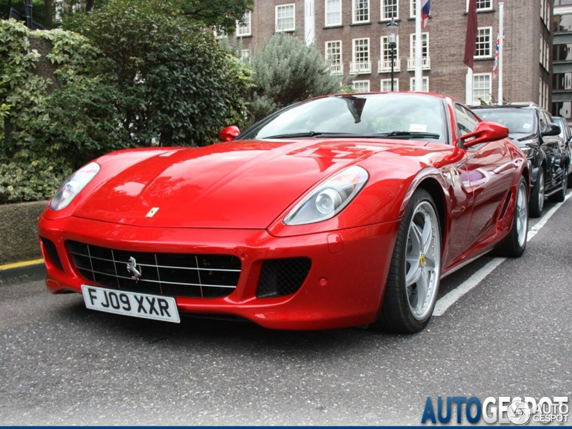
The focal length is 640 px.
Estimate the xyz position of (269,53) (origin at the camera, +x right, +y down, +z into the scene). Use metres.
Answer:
(-0.30, -2.84, 11.28)

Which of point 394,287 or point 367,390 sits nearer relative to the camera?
point 367,390

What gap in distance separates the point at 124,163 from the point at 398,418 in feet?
7.21

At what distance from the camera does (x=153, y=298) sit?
2.82 m

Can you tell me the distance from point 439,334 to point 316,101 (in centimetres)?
205

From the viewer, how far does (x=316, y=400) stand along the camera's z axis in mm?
2404

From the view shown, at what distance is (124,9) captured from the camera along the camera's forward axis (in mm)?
6656

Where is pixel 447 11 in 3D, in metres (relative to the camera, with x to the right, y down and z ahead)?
(10.34, -12.93, 40.81)

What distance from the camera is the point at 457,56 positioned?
40.6 m

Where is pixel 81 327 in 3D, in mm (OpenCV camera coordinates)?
(-1063, 588, 3318)

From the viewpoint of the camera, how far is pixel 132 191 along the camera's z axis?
3266 millimetres

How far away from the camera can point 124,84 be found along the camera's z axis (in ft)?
21.6

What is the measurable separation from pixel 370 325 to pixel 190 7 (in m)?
25.0

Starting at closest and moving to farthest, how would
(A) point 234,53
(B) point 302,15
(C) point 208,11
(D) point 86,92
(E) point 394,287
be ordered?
(E) point 394,287
(D) point 86,92
(A) point 234,53
(C) point 208,11
(B) point 302,15

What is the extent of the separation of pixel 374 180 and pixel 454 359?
0.88 m

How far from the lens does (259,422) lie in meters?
2.22

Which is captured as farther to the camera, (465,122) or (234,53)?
(234,53)

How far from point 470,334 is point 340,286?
35.7 inches

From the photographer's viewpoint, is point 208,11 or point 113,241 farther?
point 208,11

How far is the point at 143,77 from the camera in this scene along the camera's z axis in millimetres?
6680

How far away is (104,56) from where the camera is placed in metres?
6.40

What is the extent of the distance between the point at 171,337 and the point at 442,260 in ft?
5.01

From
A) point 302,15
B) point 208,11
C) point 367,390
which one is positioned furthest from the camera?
point 302,15
